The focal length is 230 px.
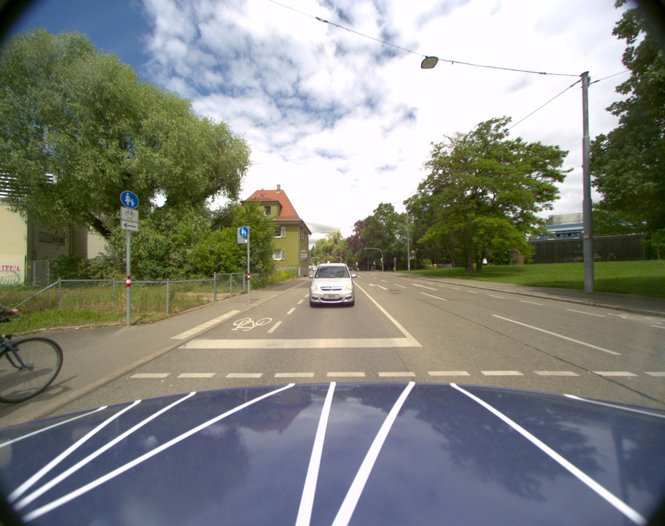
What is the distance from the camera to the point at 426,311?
25.7 ft

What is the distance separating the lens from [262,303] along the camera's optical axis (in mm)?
9952

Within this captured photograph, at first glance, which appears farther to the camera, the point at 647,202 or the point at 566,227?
the point at 566,227

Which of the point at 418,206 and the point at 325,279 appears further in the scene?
the point at 418,206

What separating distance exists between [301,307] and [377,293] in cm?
477

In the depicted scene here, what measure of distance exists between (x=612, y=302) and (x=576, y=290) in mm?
3702

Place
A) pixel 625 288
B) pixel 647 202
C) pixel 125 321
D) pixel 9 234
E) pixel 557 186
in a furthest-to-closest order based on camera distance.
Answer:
1. pixel 557 186
2. pixel 9 234
3. pixel 625 288
4. pixel 647 202
5. pixel 125 321

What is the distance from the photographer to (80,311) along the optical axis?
699cm

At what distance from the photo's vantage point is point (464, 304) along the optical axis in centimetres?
904

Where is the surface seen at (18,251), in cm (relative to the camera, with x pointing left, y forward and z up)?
(2381, 1761, 105)

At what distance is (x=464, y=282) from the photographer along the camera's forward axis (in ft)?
61.3

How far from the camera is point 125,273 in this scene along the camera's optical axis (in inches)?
632

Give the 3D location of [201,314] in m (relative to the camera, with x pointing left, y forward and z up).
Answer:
(4.46, 7.86, -1.63)

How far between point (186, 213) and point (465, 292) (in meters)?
18.7

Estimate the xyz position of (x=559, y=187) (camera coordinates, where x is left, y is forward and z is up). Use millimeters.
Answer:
(-23130, 23884, 7980)

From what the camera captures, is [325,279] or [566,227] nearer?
[325,279]

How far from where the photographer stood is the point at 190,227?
1653 cm

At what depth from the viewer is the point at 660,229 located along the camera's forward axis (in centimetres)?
866

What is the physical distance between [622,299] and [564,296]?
5.42 ft

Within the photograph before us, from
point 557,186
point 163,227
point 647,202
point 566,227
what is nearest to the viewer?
point 647,202

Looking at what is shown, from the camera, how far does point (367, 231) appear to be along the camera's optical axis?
6811 centimetres

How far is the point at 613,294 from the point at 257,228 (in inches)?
727

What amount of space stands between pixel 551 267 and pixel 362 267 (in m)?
54.9
